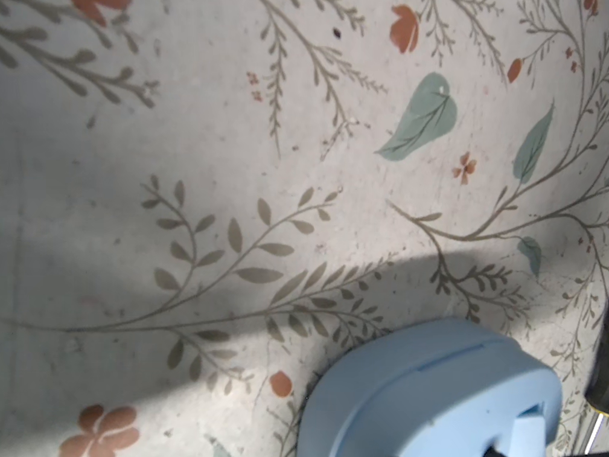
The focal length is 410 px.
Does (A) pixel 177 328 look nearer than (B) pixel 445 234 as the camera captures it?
Yes

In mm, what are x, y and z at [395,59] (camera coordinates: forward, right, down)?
(117, 26, -45)

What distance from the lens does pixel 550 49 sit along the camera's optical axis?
14.7cm

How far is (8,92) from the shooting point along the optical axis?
3.15 inches

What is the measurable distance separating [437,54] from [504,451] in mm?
117

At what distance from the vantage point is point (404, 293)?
138 mm

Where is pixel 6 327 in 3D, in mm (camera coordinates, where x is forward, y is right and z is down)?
(87, -60, 19)

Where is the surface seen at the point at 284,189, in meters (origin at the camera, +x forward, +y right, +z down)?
(0.109, -0.005, -0.009)

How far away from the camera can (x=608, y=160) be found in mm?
183

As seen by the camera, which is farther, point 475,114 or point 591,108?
point 591,108

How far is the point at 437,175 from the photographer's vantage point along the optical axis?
0.439 ft

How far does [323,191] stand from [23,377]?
0.263 feet

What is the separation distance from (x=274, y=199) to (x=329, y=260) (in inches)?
1.00

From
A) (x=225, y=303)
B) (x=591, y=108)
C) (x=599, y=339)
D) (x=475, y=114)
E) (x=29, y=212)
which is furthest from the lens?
(x=599, y=339)

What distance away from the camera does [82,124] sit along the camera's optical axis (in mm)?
86

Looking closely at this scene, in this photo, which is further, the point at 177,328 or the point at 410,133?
the point at 410,133

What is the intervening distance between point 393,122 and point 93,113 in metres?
0.077

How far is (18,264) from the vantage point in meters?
0.086

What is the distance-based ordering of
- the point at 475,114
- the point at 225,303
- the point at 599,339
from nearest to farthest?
the point at 225,303
the point at 475,114
the point at 599,339

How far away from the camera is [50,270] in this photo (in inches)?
3.48

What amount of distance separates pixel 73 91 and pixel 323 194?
0.061 metres

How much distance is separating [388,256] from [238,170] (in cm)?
5.7

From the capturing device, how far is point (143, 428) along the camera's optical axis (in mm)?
105
